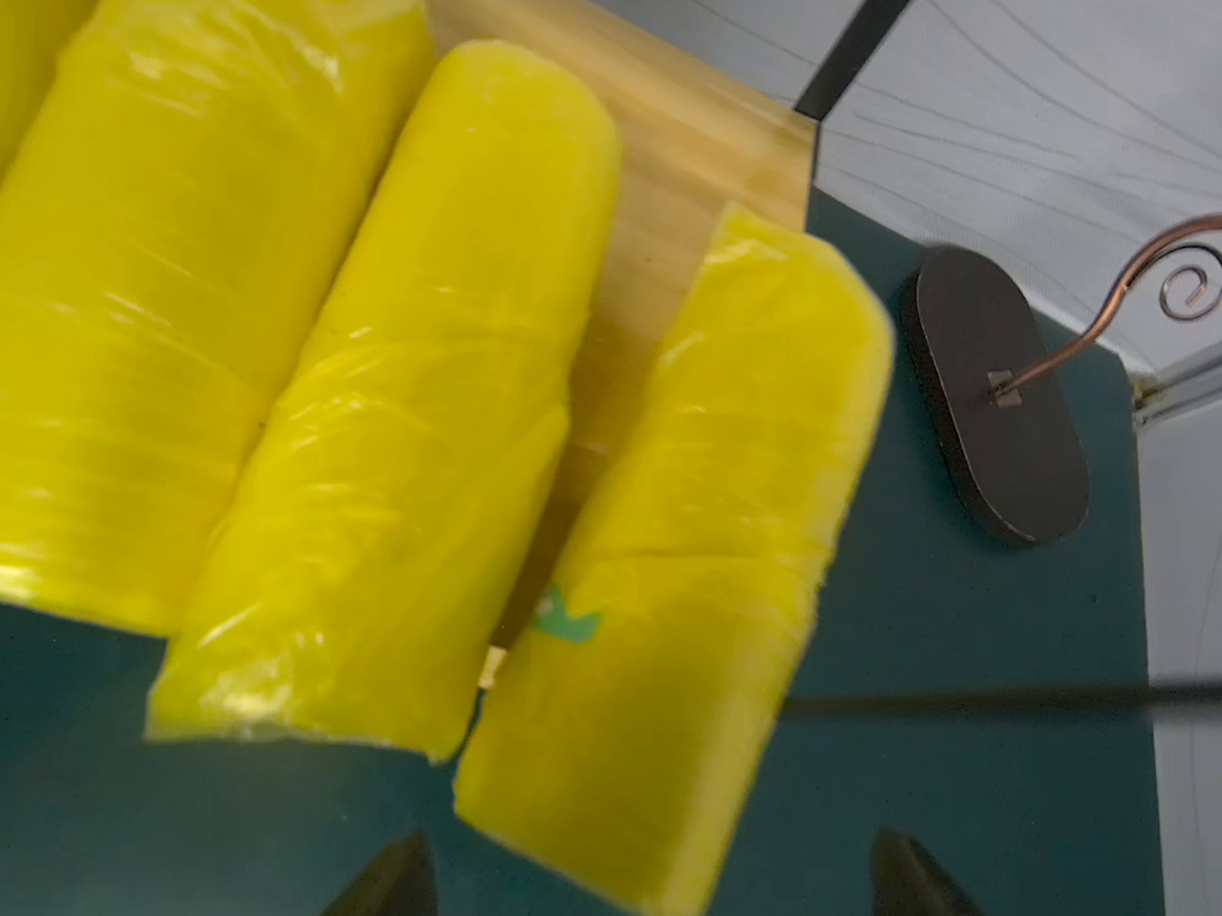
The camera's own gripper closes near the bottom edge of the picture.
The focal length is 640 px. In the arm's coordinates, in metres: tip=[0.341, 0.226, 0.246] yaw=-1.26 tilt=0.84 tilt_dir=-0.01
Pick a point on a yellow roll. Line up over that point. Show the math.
Yellow roll: pixel (378, 529)
Spot straight below the gripper: (622, 865)
Offset right in the picture ≈ -0.047 m
Offset up in the picture ≈ 0.052 m
Picture right, in the arm's axes = (cos(yaw), sin(yaw)) = (cos(-1.26), sin(-1.26)) = (0.306, -0.952)
Picture up, in the arm's axes = (-sin(yaw), cos(yaw)) = (0.952, 0.306)
Move = offset right × picture right + offset up × picture up = -0.047 × (0.306, -0.952) + 0.052 × (0.952, 0.306) = (0.035, 0.061) m
New position = tip + move = (0.341, 0.226) + (0.035, 0.061) = (0.376, 0.287) m
Distance to move = √(0.035² + 0.061²) = 0.070 m
Lined up to begin with (within 0.02 m)? 0.070 ≥ 0.02, so no
